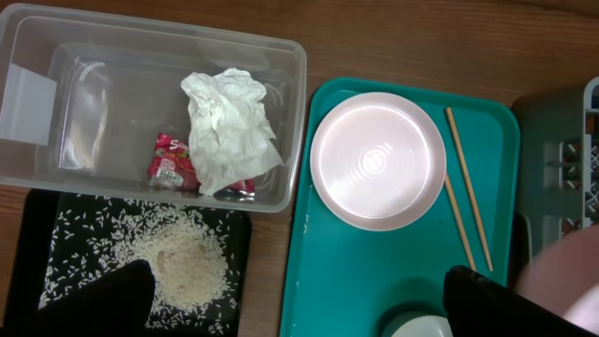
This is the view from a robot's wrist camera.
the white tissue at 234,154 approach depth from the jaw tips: 27 cm
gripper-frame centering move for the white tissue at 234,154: 8 cm left, 8 cm down
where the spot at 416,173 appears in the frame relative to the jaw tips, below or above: above
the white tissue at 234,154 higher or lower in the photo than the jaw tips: higher
